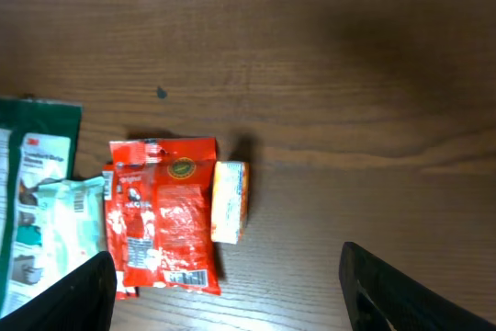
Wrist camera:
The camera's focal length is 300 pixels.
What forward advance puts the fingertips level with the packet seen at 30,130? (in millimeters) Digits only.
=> 273
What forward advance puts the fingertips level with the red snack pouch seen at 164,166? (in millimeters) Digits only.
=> 211
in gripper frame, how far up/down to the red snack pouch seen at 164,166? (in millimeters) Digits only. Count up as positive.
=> -61
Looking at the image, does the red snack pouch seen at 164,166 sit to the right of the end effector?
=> No
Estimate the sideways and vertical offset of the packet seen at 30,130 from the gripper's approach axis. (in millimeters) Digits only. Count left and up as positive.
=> 234, -41
